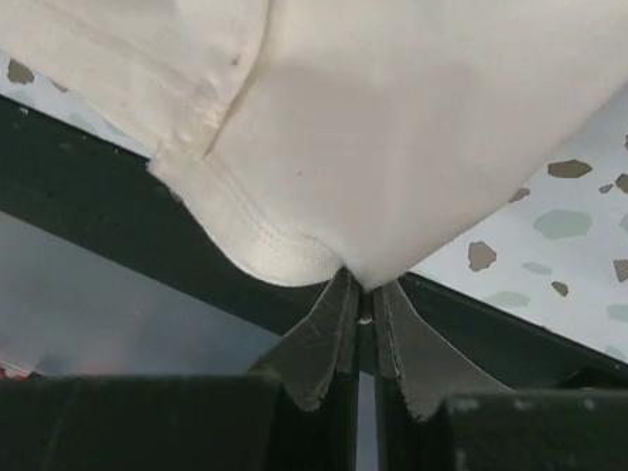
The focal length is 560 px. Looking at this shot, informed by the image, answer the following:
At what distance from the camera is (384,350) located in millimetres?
90

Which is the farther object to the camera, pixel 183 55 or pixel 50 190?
pixel 50 190

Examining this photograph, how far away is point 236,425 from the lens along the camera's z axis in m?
0.03

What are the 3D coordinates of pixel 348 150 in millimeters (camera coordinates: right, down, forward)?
(12, -28, 184)

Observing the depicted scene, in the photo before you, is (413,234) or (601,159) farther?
(413,234)

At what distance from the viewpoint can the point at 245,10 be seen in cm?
16.7

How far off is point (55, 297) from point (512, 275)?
0.37m

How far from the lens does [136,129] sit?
0.674ft

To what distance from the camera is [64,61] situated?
0.662 feet

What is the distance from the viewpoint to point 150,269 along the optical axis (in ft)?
1.15

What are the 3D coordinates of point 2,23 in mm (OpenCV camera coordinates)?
(-109, -75, 202)

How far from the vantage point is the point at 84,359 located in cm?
57.5

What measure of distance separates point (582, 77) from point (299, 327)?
105 mm

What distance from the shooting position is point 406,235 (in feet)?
0.63

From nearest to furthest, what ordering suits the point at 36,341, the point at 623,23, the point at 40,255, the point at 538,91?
the point at 623,23 < the point at 538,91 < the point at 40,255 < the point at 36,341

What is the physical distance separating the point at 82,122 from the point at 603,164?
224 millimetres

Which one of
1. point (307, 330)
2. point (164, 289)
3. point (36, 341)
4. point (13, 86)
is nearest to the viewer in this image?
point (307, 330)

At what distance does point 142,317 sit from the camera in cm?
42.2

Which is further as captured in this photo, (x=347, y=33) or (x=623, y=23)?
(x=347, y=33)

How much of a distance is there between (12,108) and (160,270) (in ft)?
0.39

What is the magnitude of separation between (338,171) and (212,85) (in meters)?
0.05

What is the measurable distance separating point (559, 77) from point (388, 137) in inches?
2.17

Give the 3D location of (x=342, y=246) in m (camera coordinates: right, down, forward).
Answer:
(0.008, 0.003, 0.140)
